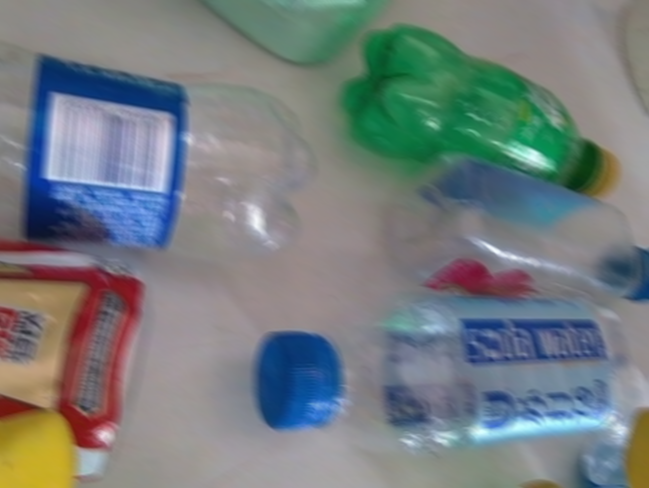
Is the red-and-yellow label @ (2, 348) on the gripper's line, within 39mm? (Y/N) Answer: N
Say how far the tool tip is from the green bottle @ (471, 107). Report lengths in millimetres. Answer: 190mm
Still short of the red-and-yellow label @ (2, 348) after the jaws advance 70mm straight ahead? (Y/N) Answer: N
